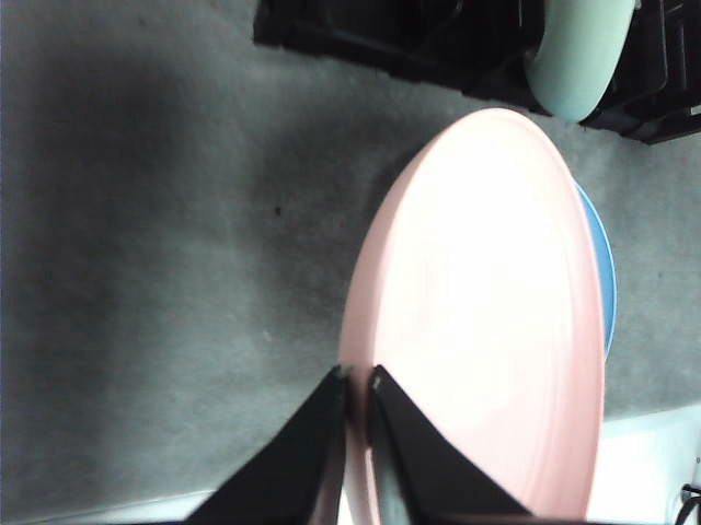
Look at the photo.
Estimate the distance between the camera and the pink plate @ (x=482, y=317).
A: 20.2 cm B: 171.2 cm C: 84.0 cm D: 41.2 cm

A

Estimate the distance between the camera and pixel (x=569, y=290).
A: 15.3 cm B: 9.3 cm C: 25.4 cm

C

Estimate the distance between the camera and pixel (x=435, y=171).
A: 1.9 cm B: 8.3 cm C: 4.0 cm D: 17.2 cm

D

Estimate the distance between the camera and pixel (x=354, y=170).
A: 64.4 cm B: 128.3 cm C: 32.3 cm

C

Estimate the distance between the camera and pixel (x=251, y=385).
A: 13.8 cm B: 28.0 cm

B

